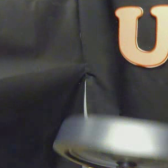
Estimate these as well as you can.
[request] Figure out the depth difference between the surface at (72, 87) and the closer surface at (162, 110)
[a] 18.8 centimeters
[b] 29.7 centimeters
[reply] b
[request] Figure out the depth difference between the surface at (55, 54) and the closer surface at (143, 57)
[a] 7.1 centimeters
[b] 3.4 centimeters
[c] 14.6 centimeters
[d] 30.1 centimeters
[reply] c
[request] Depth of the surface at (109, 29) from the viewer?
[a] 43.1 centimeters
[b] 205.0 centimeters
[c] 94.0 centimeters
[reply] c
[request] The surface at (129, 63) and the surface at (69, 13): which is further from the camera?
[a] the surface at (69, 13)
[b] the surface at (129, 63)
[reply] a
